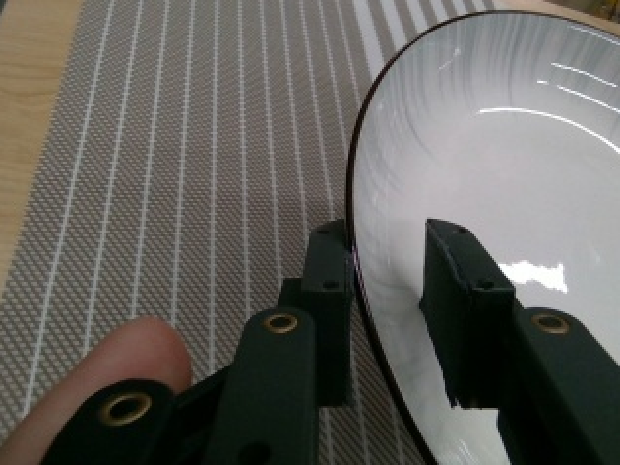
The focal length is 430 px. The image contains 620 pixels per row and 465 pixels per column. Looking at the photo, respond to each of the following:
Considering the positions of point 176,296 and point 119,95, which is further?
point 119,95

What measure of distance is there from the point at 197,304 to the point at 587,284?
0.454ft

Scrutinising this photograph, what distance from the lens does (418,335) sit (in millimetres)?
99

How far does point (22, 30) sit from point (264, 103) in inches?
4.22

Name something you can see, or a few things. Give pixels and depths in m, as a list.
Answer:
- plate [573, 194]: 0.155 m

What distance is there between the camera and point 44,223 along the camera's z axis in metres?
0.158

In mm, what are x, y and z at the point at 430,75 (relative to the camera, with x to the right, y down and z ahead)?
(38, -49, 131)

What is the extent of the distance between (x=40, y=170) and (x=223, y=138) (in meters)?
0.070

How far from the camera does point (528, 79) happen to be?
157 mm

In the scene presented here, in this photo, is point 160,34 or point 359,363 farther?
point 160,34

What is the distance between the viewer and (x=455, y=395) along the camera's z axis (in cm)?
7.4

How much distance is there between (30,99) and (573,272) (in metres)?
0.219

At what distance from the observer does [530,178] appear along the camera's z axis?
155 millimetres

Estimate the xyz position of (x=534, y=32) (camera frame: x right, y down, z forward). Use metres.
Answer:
(0.081, -0.073, 0.147)

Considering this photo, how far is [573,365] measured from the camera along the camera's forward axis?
0.054 m

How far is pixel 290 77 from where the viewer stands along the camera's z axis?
0.230 meters

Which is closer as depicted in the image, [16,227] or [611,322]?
[611,322]

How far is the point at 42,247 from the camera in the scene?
15.3cm
